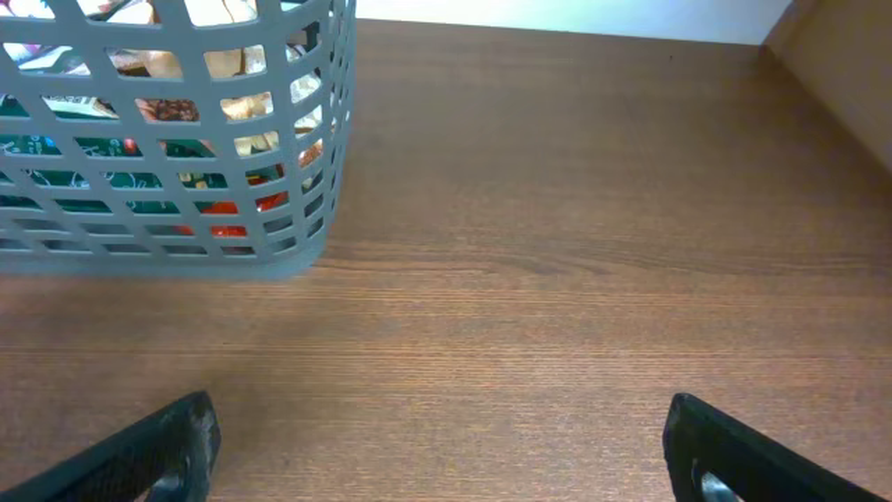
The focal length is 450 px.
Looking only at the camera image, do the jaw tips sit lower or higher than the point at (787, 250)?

lower

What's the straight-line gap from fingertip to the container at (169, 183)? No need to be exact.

22 centimeters

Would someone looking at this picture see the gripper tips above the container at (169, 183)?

no

